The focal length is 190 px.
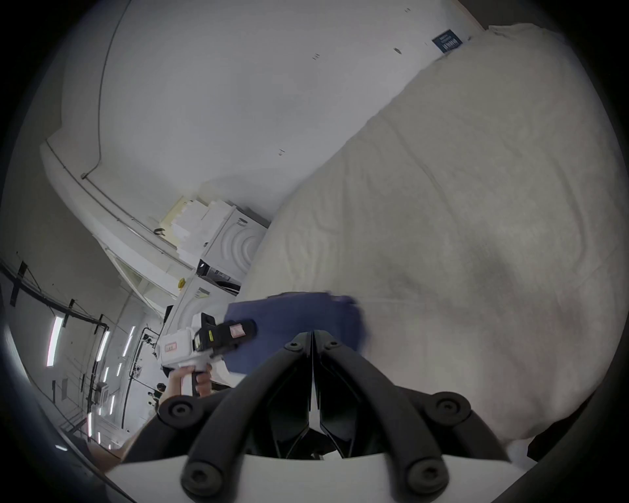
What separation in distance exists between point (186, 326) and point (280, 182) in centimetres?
117.2

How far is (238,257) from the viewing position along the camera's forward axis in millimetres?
1267

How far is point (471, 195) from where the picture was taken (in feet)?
0.607

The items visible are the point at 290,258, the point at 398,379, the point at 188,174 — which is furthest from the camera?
the point at 188,174

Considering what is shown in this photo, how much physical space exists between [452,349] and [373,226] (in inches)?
9.91

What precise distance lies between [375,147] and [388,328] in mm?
535

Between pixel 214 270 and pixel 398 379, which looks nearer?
pixel 398 379

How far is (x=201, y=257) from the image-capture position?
3.590 feet

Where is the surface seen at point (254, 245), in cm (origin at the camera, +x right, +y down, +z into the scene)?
(-47.0, -5.1, 140.3)

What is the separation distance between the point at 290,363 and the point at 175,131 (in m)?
1.812

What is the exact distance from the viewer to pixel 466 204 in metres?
0.189

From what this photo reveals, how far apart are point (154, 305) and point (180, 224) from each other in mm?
4208

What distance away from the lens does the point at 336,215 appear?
490mm

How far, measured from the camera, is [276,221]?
120.2 centimetres

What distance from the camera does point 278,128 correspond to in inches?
39.99

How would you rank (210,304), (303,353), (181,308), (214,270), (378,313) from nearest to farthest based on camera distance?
(303,353)
(378,313)
(181,308)
(210,304)
(214,270)

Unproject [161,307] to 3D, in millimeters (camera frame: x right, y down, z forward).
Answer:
(-3756, 1366, 3434)

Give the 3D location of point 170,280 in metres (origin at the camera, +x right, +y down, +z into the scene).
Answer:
(-1.611, 0.322, 1.665)

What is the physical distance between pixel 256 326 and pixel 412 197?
13.76 inches

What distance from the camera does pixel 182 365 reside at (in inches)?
10.10

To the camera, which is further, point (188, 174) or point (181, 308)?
point (188, 174)

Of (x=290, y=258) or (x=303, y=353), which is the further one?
(x=290, y=258)

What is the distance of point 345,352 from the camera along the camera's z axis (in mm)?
78
